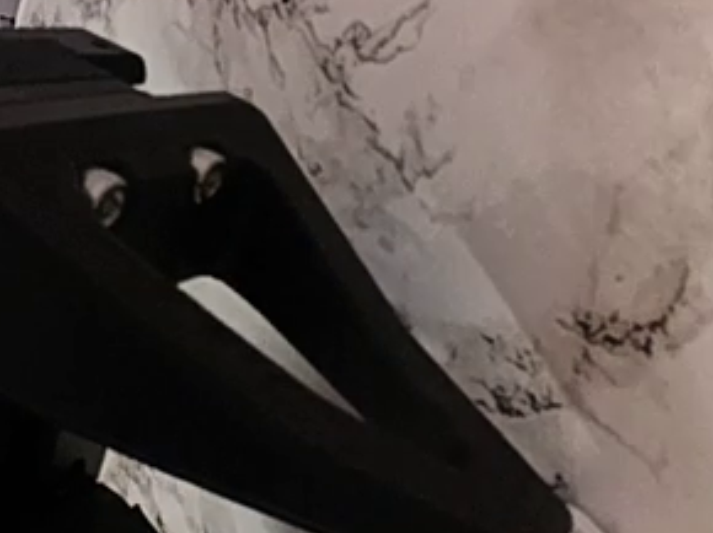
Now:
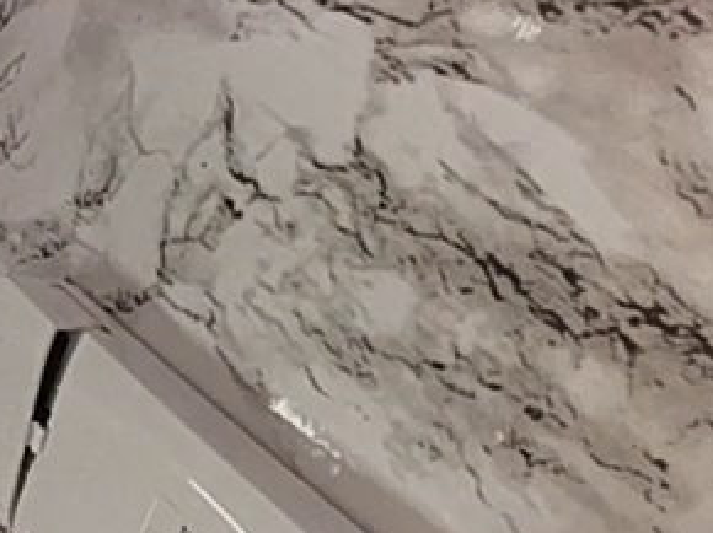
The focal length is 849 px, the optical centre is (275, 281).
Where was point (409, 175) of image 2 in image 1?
out of view
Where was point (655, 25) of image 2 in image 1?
out of view
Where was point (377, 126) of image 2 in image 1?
out of view
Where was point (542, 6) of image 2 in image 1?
out of view
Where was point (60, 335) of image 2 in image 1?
out of view
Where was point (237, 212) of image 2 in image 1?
out of view
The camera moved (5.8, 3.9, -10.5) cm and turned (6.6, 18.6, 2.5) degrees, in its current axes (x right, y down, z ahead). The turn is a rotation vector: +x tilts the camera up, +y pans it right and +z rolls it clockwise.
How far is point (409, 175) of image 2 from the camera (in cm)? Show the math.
Match in image 1: out of view, so can't triangulate
Depth by eye: about 14.9 cm
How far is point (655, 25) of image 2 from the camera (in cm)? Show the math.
Match in image 1: out of view, so can't triangulate
Depth by eye: about 12.0 cm
